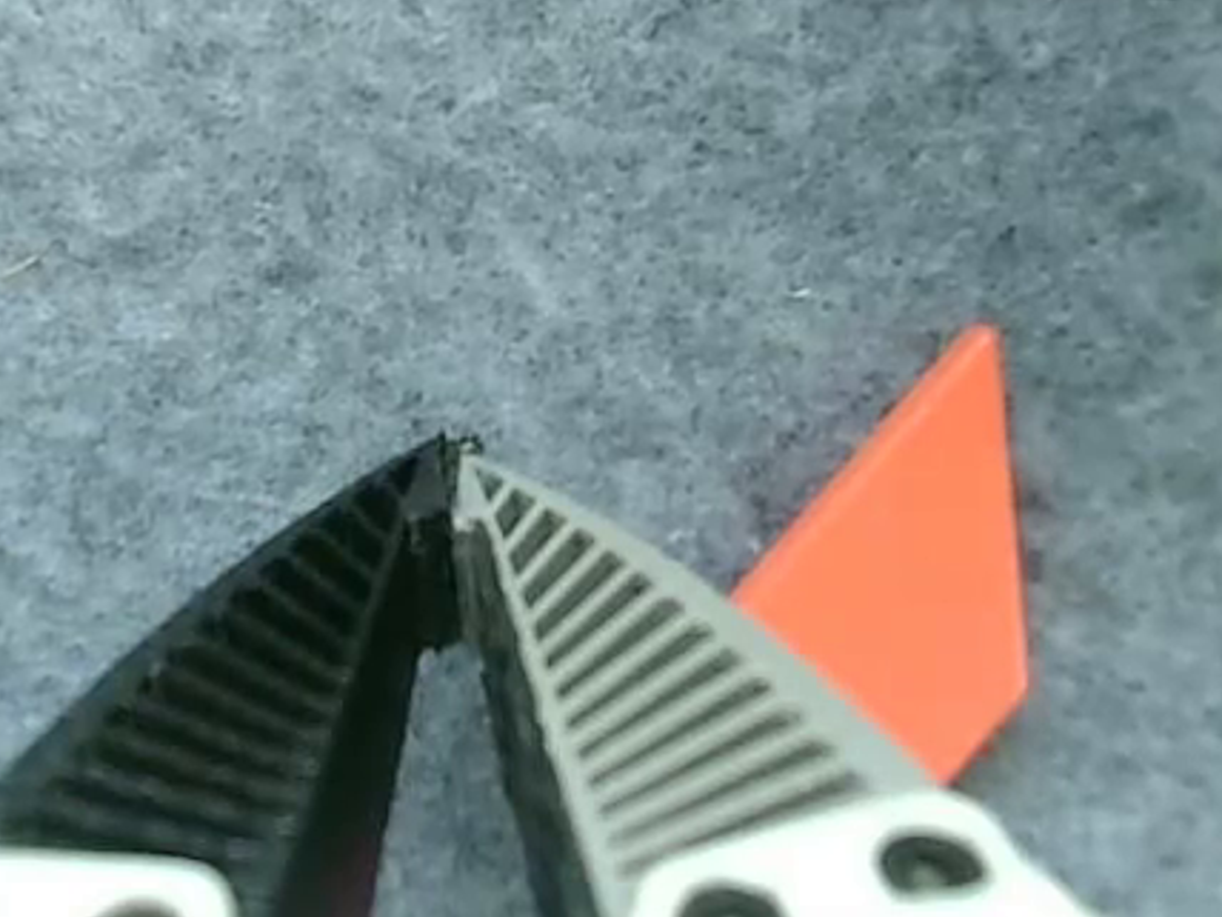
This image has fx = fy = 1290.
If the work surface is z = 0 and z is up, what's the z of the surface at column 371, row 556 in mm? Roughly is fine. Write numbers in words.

Twenty-three millimetres

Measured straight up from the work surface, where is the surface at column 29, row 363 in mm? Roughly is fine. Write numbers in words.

Zero millimetres

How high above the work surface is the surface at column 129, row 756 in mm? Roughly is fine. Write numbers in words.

Forty-six millimetres

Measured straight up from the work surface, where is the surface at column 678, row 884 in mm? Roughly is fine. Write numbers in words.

Fifty-eight millimetres

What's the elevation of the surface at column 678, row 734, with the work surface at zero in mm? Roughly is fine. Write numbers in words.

Forty-six millimetres

